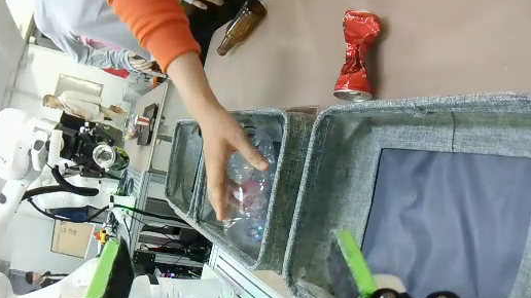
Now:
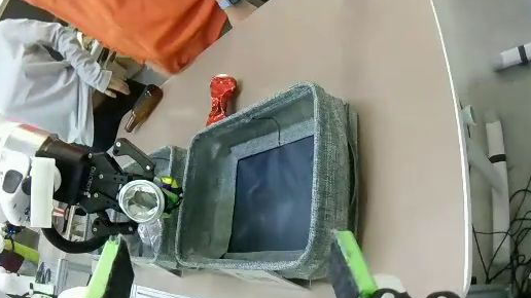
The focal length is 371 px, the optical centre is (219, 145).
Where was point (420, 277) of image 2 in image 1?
out of view
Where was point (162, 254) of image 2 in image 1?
[263, 263]
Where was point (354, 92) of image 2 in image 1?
out of view
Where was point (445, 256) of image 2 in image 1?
out of view
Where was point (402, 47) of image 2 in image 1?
out of view
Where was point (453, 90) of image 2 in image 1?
out of view
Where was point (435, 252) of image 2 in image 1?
out of view
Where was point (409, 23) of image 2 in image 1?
out of view
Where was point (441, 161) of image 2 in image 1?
out of view
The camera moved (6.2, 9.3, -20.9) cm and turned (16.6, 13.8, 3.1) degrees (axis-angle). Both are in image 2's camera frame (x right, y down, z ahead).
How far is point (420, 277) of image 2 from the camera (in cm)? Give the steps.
Match in image 1: out of view, so can't triangulate
Depth: about 32.6 cm
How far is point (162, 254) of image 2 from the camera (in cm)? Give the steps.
Match in image 1: (263, 263)
Lens distortion: small
With the camera's turn undone = (263, 263) rotated by (-16.6, -13.8, -3.1) degrees = (183, 397)
Parallax in y = 397 - 254 = 143 px
Pixels from centre = 397 - 145 = 252 px
Depth = (focal length * move down - pixels from centre * move ahead) / parallax = (371 * 9.3 - 252 * (-20.9)) / 143 = (3450.3 - (-5266.8)) / 143 = 8717.1 / 143 = 61.0 cm
